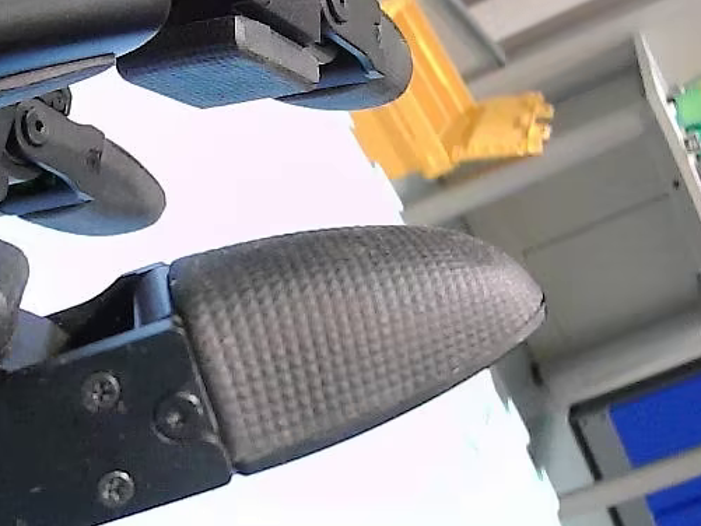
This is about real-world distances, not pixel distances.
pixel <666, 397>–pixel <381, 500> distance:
2.10 meters
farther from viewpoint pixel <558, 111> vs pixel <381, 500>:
pixel <558, 111>
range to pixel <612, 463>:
2.44 meters
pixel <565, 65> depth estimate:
2.21 meters
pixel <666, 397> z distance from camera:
2.33 meters
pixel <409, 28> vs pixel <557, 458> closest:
pixel <409, 28>
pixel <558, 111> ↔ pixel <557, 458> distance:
0.85 meters
